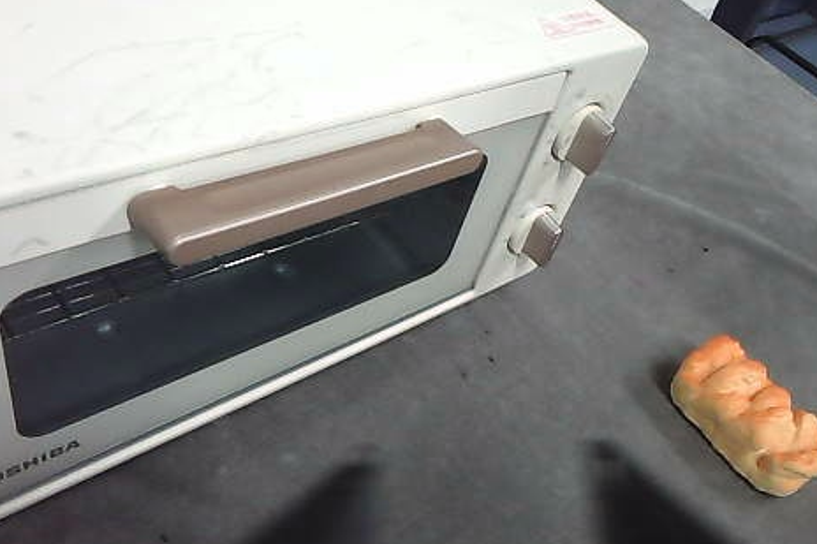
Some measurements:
- If a perception system reported the oven at <263, 117>'s side relative to the gripper in the camera view without error, which side would it report, left or right?
A. right
B. left
- B. left
- To approach the golden-brown bread at <752, 412> from the side facing the oven at <263, 117>, do I come in from the right or left, in the camera view?
A. left
B. right
- A. left
- A time-of-flight sensor at the camera times light round trips. Which gives the longer round trip: the golden-brown bread at <752, 412> or the oven at <263, 117>?
A. the oven
B. the golden-brown bread
- B. the golden-brown bread
- Suppose a camera move to centre the golden-brown bread at <752, 412> is too large. Which side of centre will the golden-brown bread at <752, 412> end up on, left or right?
A. right
B. left
- B. left
